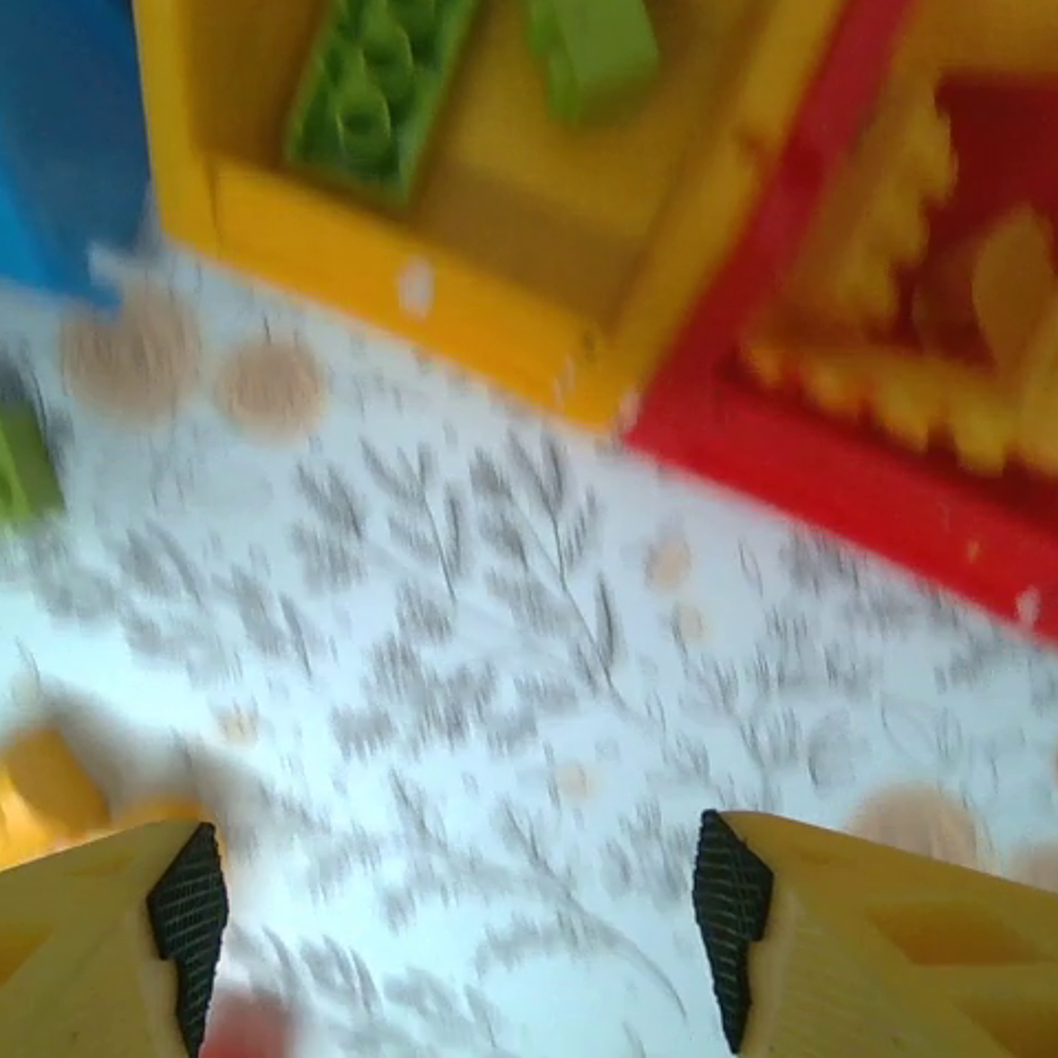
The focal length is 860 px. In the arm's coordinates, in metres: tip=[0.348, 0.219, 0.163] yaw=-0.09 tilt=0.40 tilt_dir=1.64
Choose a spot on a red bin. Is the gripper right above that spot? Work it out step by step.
Red bin: pixel (840, 497)
Going straight down, the gripper lands at: (489, 635)
Gap right in the picture ≈ 0.080 m
Gap up in the picture ≈ 0.037 m
Picture right, in the arm's axes = (cos(yaw), sin(yaw)) = (cos(-0.09), sin(-0.09)) = (0.996, -0.090)
Picture up, in the arm's axes = (-sin(yaw), cos(yaw)) = (0.090, 0.996)
Move = gap right × picture right + gap up × picture up = 0.080 × (0.996, -0.090) + 0.037 × (0.090, 0.996) = (0.083, 0.030) m
Goal = tip + move = (0.348, 0.219) + (0.083, 0.030) = (0.431, 0.249) m
Length of the move = √(0.083² + 0.030²) = 0.088 m
Lined up (within 0.02 m)? 0.088 ≥ 0.02, so no
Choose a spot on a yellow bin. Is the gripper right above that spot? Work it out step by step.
Yellow bin: pixel (402, 274)
Going straight down, the gripper lands at: (489, 635)
Gap right in the picture ≈ -0.017 m
Gap up in the picture ≈ 0.089 m
Picture right, in the arm's axes = (cos(yaw), sin(yaw)) = (cos(-0.09), sin(-0.09)) = (0.996, -0.090)
Picture up, in the arm's axes = (-sin(yaw), cos(yaw)) = (0.090, 0.996)
Move = gap right × picture right + gap up × picture up = -0.017 × (0.996, -0.090) + 0.089 × (0.090, 0.996) = (-0.009, 0.090) m
Goal = tip + move = (0.348, 0.219) + (-0.009, 0.090) = (0.339, 0.309) m
Length of the move = √((-0.009)² + 0.090²) = 0.090 m
Lined up (within 0.02 m)? 0.090 ≥ 0.02, so no
